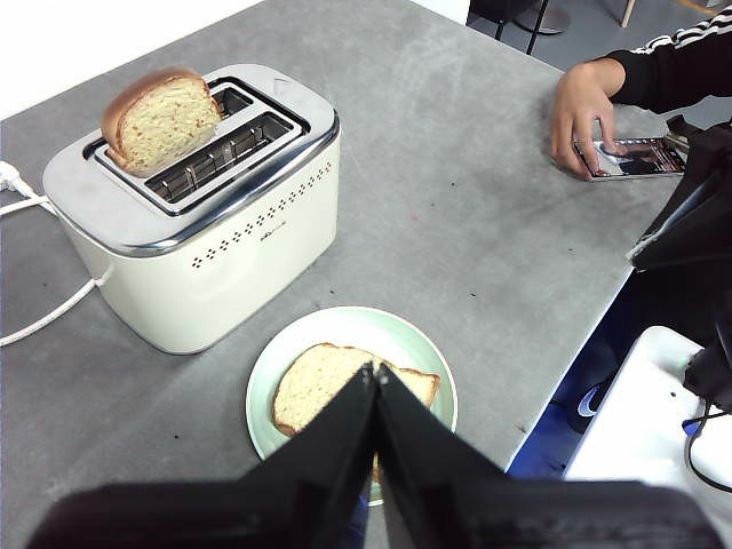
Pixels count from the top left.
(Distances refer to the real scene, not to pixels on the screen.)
(1) The spot at <154, 44> from the spot at <496, 221>, distance? Tell me briefly.
Solution: Looks like 0.636 m.
(2) Need depth of the spot at <551, 343> from the camera. Tell me briefly.
Solution: Close to 0.576 m.
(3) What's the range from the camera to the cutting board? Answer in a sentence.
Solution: I can't answer that: there isn't a cutting board in the photo.
(4) Find the phone and give the pixel.
Solution: <635, 157>
